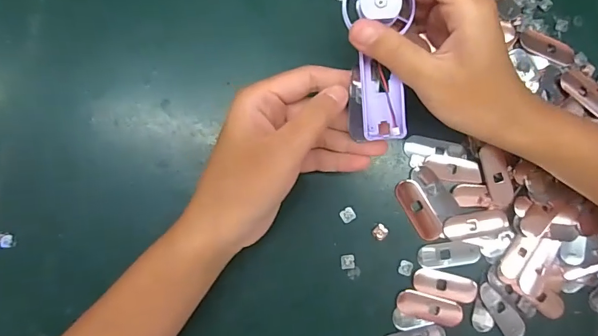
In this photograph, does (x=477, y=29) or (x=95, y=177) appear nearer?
(x=477, y=29)

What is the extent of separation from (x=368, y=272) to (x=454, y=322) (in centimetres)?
7.5

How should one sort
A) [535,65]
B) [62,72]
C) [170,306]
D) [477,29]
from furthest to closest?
[62,72], [535,65], [170,306], [477,29]

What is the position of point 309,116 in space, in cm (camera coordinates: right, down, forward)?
(0.7, -3.0, 24.0)

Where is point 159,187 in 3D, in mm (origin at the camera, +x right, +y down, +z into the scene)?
(-109, 15, 355)

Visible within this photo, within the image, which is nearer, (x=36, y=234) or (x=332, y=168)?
(x=332, y=168)

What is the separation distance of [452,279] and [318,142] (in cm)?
15.3

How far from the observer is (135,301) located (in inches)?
10.44

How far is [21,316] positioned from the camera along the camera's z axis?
1.074 feet

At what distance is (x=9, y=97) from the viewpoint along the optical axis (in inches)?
13.01

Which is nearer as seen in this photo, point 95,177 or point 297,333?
point 297,333

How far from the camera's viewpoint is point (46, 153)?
0.338 metres

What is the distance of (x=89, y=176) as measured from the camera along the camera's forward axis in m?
0.344

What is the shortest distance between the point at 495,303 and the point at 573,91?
18.0 cm

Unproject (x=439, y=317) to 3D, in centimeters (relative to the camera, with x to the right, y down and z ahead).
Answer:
(10.8, 11.3, 31.6)

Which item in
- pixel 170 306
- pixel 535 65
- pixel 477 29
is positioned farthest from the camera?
pixel 535 65

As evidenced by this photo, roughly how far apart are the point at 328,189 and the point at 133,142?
161 mm

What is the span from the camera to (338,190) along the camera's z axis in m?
0.318

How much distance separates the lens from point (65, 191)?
1.107 ft

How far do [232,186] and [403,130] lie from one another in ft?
0.330

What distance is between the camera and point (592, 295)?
316 mm

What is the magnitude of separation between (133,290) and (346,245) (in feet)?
0.471

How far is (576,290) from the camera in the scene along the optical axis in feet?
1.035
